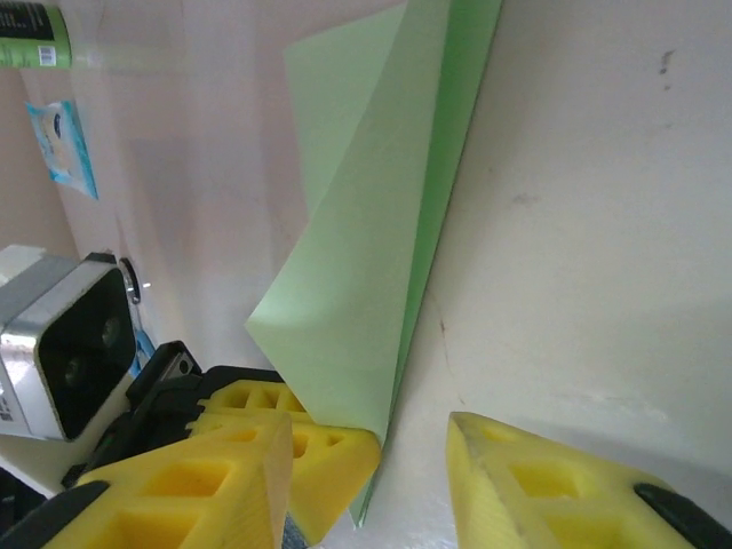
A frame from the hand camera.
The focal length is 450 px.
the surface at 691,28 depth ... 72 millimeters
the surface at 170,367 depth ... 198 millimeters
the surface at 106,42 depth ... 302 millimeters
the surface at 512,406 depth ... 119 millimeters
